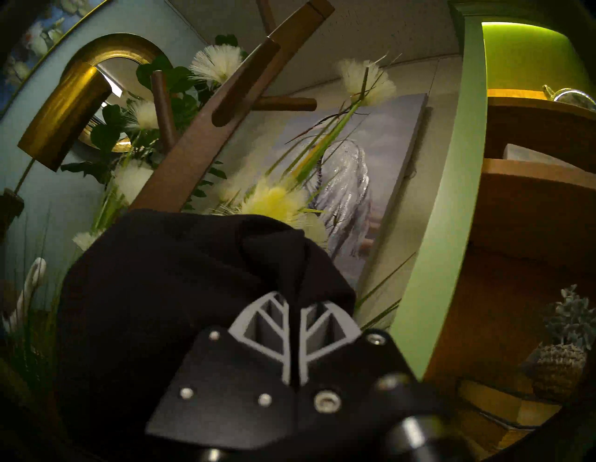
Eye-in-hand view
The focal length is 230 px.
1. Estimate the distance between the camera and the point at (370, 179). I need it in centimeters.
71.5 centimetres
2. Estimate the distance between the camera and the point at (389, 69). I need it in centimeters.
106.1 centimetres
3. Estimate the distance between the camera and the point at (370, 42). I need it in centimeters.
101.6 centimetres
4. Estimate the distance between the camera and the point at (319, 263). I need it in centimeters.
12.1 centimetres
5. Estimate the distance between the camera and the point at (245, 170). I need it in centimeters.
126.1 centimetres
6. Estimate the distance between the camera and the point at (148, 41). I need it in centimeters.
113.2 centimetres
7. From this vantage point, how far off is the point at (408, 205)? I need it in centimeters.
64.5 centimetres
